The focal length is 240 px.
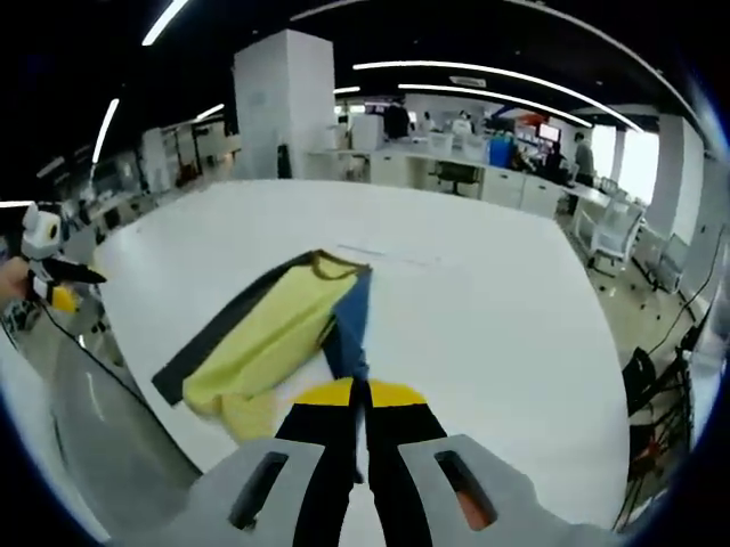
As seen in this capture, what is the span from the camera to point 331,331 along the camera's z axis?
385mm

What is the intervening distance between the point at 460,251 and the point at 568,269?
0.359 m

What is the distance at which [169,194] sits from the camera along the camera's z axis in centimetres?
444.7

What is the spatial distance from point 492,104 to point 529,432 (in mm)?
7746

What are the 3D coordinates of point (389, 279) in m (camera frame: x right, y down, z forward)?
(0.061, 0.011, 0.510)

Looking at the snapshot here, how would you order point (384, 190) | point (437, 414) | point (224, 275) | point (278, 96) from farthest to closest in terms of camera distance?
1. point (278, 96)
2. point (384, 190)
3. point (224, 275)
4. point (437, 414)

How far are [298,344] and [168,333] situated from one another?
0.308 meters

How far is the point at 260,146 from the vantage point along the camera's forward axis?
2.704m

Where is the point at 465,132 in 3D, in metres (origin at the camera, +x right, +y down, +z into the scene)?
(2.490, -3.361, 4.629)

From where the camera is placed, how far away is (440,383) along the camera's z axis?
305 millimetres

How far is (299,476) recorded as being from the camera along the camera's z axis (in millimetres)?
44

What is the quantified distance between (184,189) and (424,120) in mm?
6800

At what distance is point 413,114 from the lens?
19.528 feet

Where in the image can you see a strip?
(382,254)

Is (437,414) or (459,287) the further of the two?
(459,287)

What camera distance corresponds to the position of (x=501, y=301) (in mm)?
436

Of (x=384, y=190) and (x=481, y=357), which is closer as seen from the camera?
(x=481, y=357)

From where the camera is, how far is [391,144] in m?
2.799
